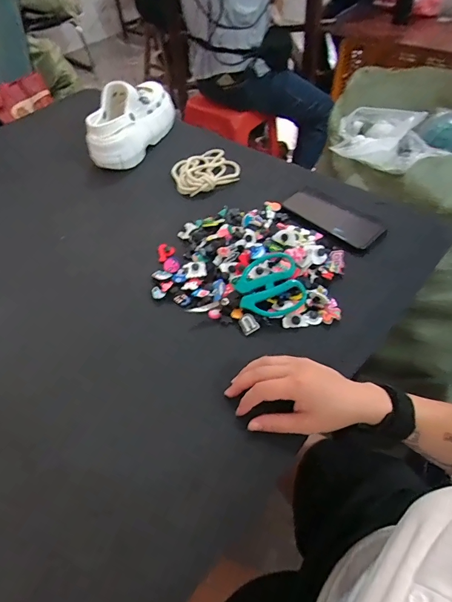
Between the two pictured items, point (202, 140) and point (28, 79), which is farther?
point (28, 79)

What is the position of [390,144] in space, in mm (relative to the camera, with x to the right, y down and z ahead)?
(363, -345, 801)

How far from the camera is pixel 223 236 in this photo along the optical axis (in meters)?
0.551

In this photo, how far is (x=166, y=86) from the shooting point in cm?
250.9

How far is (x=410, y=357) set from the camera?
888 millimetres

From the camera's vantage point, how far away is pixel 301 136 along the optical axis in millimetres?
1811

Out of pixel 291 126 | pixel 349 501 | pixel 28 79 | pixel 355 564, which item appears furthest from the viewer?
pixel 291 126

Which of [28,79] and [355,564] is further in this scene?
[28,79]

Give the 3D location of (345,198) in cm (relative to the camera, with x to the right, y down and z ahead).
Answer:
(22.7, -19.6, 69.3)

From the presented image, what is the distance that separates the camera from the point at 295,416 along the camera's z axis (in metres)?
0.380

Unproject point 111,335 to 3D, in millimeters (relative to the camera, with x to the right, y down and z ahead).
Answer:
(-165, 50, 526)

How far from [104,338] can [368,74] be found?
876 millimetres

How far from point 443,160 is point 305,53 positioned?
4.691 ft

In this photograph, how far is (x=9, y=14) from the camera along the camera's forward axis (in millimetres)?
1155

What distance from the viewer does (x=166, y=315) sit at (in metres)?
0.511

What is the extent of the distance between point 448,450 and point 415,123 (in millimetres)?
789

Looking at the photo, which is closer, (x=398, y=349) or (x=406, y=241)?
(x=406, y=241)

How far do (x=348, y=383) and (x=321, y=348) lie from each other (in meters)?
0.508

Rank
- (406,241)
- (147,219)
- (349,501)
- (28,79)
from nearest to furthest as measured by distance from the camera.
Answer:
(349,501) < (406,241) < (147,219) < (28,79)

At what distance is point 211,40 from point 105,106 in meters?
0.757

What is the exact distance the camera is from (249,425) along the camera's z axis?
0.389 meters

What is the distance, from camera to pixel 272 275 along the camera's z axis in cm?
48.5

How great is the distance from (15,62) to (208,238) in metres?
1.210
